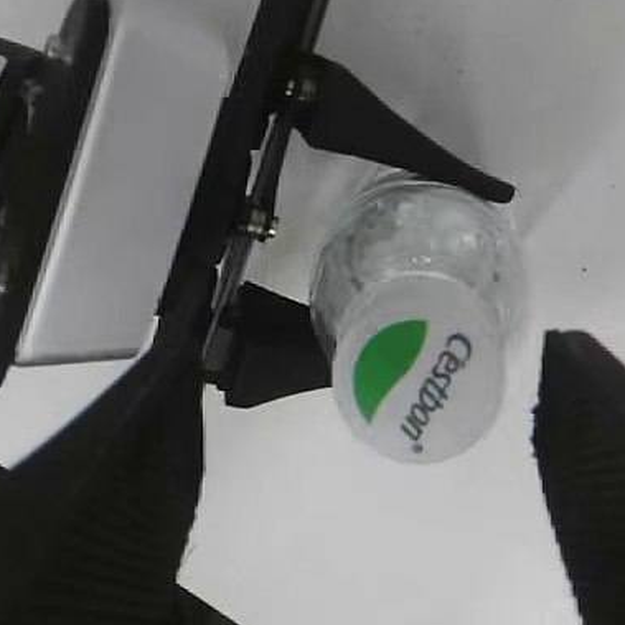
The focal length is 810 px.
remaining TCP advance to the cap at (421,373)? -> About 16 millimetres.
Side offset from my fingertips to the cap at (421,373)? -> 8 millimetres right.
